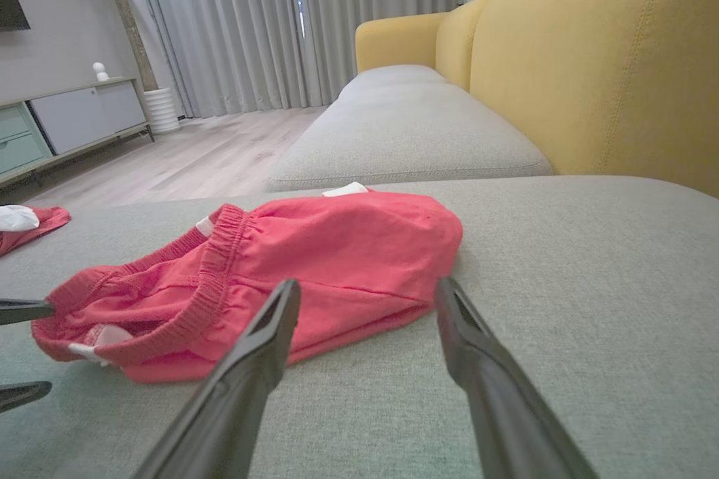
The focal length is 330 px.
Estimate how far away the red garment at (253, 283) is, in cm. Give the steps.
Physical span ≈ 26.8 cm
Opposite edges: (34, 321), (457, 249)
Span in pixels = √((457 − 34)² + (321 − 249)²) = 429 px
Distance from the camera = focal length × physical span ÷ span in pixels = 330 × 26.8 ÷ 429 = 20.6 cm
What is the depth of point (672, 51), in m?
0.43
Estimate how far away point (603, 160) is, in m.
0.53
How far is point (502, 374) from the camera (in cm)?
7.0
